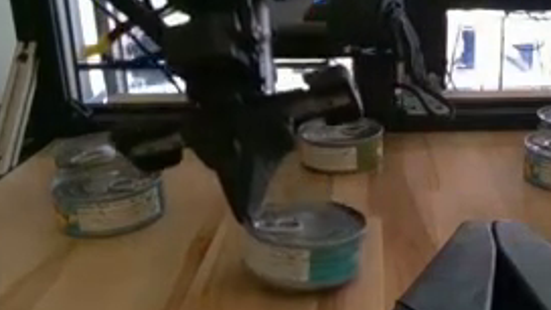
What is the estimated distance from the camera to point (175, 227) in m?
0.569

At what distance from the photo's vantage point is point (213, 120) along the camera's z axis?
493 mm

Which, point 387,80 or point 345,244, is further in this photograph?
point 387,80

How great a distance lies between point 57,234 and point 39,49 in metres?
0.303

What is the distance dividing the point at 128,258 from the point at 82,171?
5.07 inches

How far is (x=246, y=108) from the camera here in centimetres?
48.8

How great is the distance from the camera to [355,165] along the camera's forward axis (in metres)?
0.653

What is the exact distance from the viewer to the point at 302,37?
78.6cm

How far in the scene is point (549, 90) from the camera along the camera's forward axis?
2.723ft

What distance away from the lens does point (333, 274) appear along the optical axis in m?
0.449

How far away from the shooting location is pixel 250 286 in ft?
1.542

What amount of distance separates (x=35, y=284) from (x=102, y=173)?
120mm

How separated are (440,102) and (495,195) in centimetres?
20.6

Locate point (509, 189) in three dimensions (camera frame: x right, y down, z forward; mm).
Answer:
(216, 33, 584)

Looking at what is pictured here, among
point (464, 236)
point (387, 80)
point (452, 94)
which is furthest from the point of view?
point (452, 94)

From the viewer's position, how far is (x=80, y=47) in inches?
33.08

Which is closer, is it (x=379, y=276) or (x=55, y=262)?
(x=379, y=276)

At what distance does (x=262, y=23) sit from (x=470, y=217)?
23.4cm

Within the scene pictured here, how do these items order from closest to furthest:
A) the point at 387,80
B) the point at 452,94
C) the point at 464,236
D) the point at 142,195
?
the point at 464,236 → the point at 142,195 → the point at 387,80 → the point at 452,94

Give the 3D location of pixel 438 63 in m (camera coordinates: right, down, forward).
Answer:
(0.219, -0.123, 0.863)

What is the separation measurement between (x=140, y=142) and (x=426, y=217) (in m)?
0.232

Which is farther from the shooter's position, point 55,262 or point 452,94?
point 452,94

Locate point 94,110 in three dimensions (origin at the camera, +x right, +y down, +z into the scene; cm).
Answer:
(-20.1, -5.2, 83.0)
